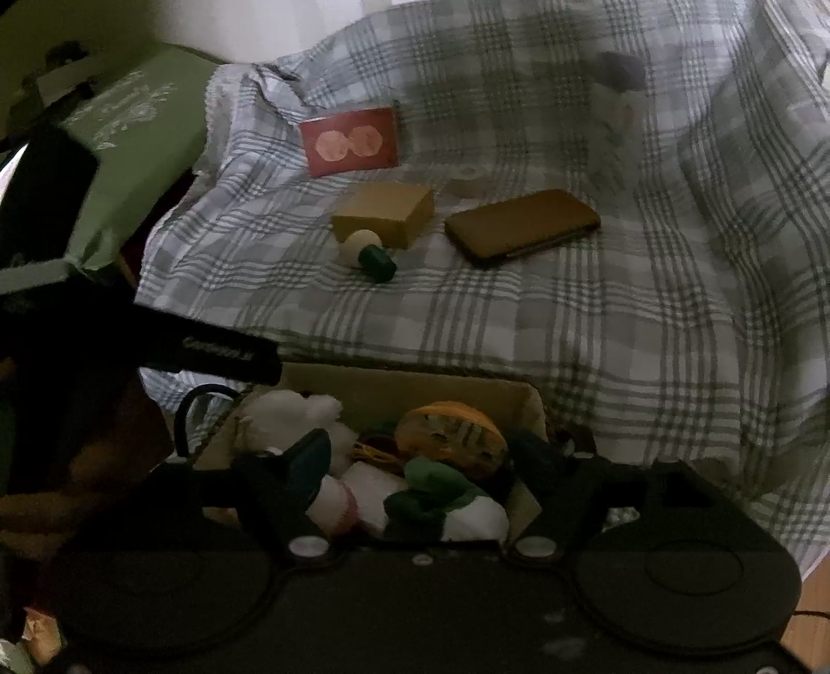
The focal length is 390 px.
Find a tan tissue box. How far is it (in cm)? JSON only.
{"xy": [396, 211], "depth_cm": 37.5}
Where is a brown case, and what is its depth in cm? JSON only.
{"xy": [506, 230], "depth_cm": 35.6}
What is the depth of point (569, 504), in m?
0.068
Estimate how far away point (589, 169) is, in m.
0.411
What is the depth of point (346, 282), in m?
0.358
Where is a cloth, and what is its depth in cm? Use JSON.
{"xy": [675, 331], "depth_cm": 26.5}
